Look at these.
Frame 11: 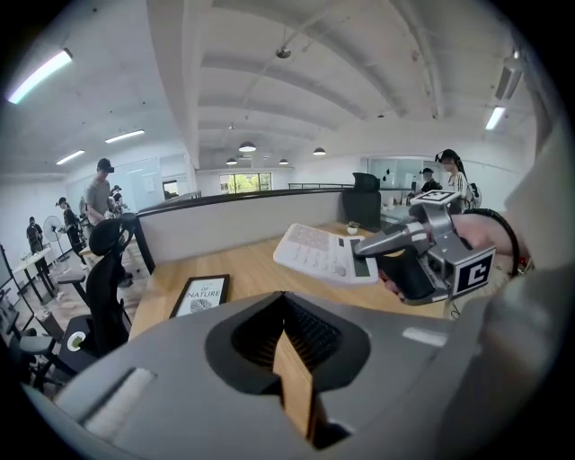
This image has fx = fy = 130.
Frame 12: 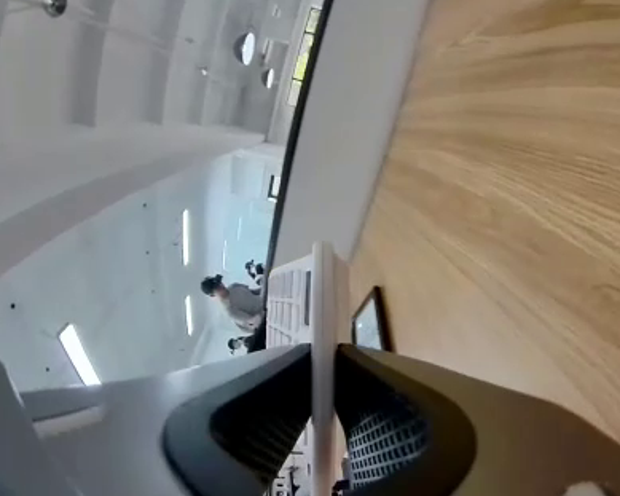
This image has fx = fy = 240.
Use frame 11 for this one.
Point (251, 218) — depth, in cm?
I'd estimate 72.2 centimeters.

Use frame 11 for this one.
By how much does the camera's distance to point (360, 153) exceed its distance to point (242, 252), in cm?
383.0 centimeters.

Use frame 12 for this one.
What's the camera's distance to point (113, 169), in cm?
The depth is 135.3 centimeters.

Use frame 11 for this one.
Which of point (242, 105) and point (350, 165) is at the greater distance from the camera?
The farther one is point (350, 165).

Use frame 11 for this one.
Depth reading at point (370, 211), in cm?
113.4 centimeters or so.

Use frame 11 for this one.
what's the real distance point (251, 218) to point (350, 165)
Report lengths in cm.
Around 566.5 centimeters, point to point.

